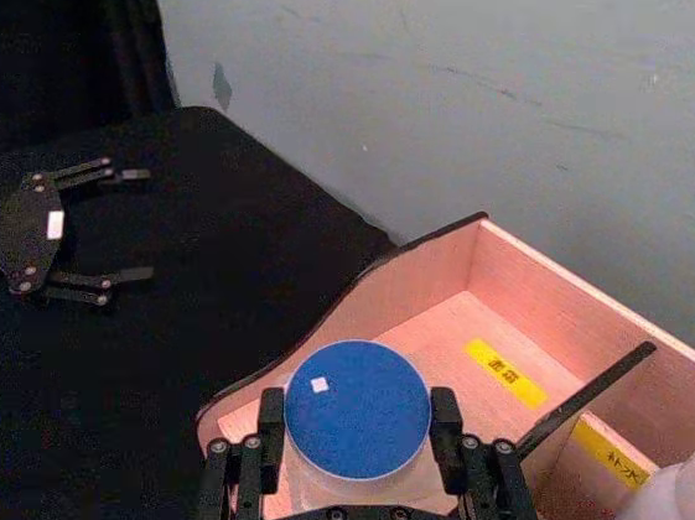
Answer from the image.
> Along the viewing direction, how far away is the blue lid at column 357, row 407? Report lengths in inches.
The blue lid at column 357, row 407 sits about 6.0 in away.
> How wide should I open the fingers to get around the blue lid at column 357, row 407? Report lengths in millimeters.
Something like 45 mm.
